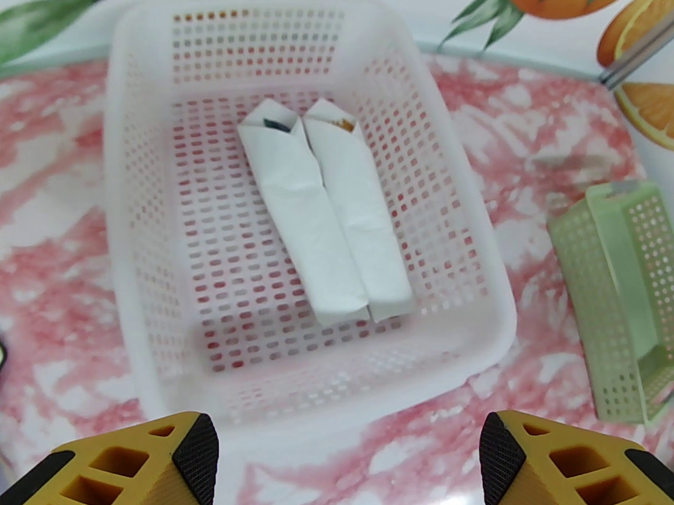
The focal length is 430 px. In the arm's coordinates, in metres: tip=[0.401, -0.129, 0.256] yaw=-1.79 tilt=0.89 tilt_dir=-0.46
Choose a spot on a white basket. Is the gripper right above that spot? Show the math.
White basket: at (222, 335)
Where the gripper would land: (248, 399)
Offset right in the picture ≈ -0.016 m
Offset up in the picture ≈ 0.049 m
Picture right, in the arm's axes = (cos(yaw), sin(yaw)) = (cos(-1.79), sin(-1.79)) = (-0.217, -0.976)
Picture up, in the arm's axes = (-sin(yaw), cos(yaw)) = (0.976, -0.217)
Move = offset right × picture right + offset up × picture up = -0.016 × (-0.217, -0.976) + 0.049 × (0.976, -0.217) = (0.051, 0.005) m
New position = tip + move = (0.401, -0.129) + (0.051, 0.005) = (0.452, -0.124) m
Length of the move = √(0.051² + 0.005²) = 0.051 m
Lined up (within 0.02 m)? 0.051 ≥ 0.02, so no
